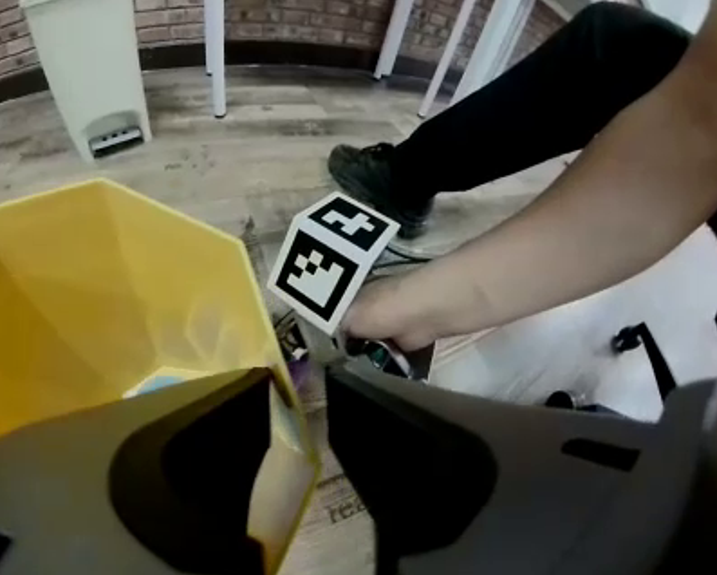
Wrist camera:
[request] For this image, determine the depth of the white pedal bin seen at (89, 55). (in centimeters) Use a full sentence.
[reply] In this image, the depth of the white pedal bin seen at (89, 55) is roughly 21.3 cm.
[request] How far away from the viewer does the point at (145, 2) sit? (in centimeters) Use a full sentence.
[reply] The range from the camera to the point at (145, 2) is 41.3 cm.
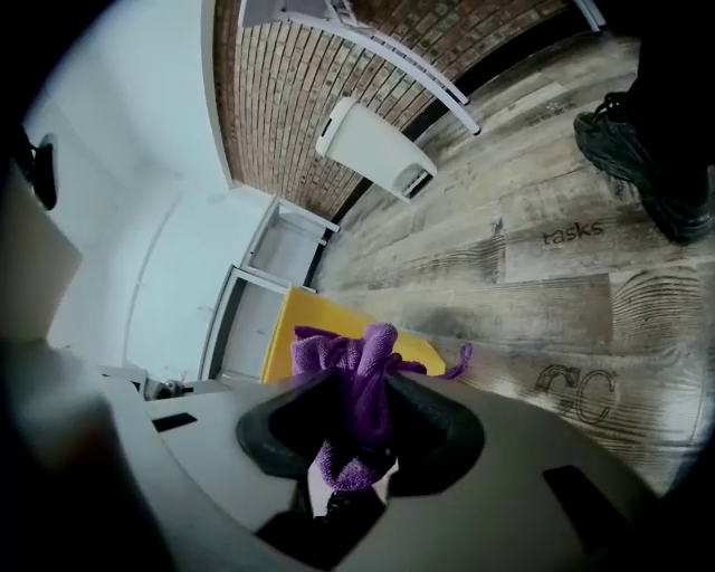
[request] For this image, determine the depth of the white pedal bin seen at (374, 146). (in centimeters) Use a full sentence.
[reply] In this image, the depth of the white pedal bin seen at (374, 146) is roughly 44.2 cm.
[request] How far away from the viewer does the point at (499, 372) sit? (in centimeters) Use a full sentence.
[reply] The range from the camera to the point at (499, 372) is 19.4 cm.
